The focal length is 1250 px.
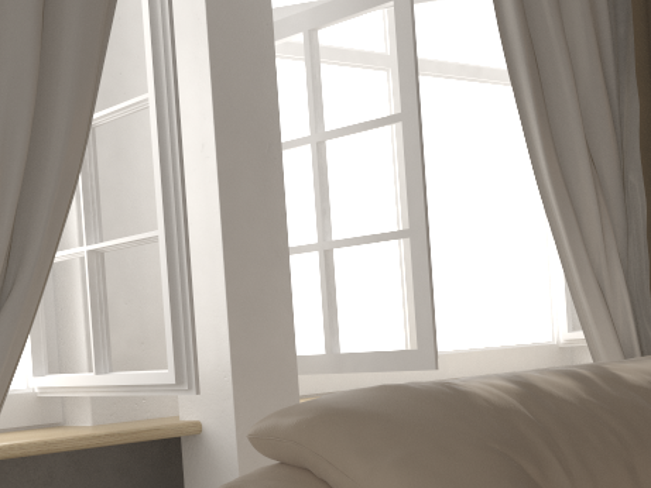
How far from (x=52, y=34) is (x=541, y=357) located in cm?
261

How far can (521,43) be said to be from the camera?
2.99 meters

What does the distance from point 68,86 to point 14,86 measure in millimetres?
115

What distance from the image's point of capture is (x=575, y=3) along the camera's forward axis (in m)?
3.17

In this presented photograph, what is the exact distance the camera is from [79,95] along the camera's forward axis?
2.12m

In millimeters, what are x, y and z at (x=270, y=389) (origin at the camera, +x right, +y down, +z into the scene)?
(-125, 331, 2830)

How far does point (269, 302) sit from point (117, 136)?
582 millimetres

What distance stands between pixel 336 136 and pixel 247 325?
1.93ft

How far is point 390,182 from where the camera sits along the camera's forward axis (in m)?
3.93

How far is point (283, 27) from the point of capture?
327cm

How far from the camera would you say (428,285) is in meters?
2.92

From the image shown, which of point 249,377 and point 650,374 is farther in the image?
point 249,377

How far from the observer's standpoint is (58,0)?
2149mm

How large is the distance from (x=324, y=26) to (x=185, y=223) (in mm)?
947

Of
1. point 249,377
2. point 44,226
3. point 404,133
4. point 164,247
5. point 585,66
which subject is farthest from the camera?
point 585,66

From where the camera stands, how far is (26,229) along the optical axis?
2.06 meters

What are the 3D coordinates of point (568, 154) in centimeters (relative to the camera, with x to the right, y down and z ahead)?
(58, -21, 311)

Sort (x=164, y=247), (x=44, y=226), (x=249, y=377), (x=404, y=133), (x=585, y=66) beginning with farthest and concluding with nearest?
(x=585, y=66), (x=404, y=133), (x=249, y=377), (x=164, y=247), (x=44, y=226)

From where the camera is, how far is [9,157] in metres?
2.00

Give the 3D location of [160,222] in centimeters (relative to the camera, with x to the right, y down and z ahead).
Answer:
(-32, -4, 244)

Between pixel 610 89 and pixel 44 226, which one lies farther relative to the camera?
pixel 610 89

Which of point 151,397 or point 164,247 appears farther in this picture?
point 151,397

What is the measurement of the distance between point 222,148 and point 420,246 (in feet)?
1.69
